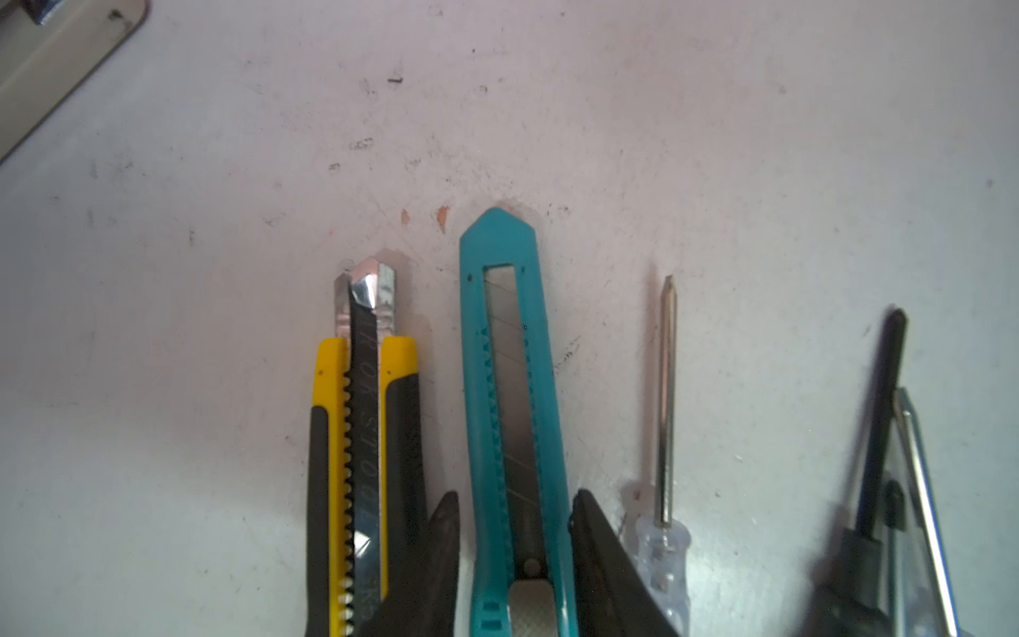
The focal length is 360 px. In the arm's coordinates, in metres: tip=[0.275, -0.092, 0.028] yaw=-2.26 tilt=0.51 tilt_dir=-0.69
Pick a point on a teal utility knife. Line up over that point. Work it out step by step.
Teal utility knife: pixel (508, 358)
Spot straight below the gripper: (509, 499)
Error right in the picture ≈ 0.000 m
Error up in the picture ≈ 0.038 m
Picture right, in the arm's axes = (cos(yaw), sin(yaw)) = (cos(-2.26), sin(-2.26)) = (-0.636, -0.772)
Picture up, in the arm's axes = (-sin(yaw), cos(yaw)) = (0.772, -0.636)
Move = error right × picture right + error up × picture up = 0.000 × (-0.636, -0.772) + 0.038 × (0.772, -0.636) = (0.029, -0.024) m
Target = tip + move = (0.275, -0.092) + (0.029, -0.024) = (0.304, -0.116) m
Distance to move = √(0.029² + (-0.024)²) = 0.038 m
Lined up to begin with (within 0.02 m)? 0.038 ≥ 0.02, so no
